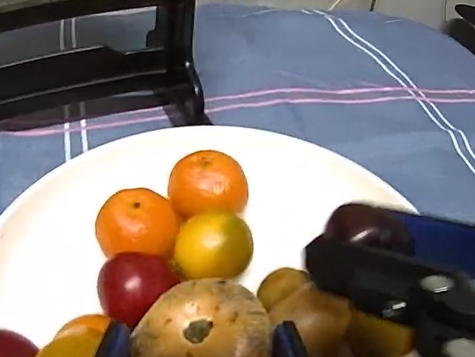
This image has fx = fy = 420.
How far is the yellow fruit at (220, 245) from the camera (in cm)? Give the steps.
Actual size: about 3.9 cm
Endpoints: (174, 246), (253, 245)
Size in the image = sqrt((253 - 174)^2 + (246 - 245)^2) = 79 px
Distance from the camera = focal length * actual size / size in the image = 420 * 3.9 / 79 = 20.7 cm
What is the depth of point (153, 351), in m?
0.12
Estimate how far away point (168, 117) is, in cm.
32.5
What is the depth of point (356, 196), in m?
0.24
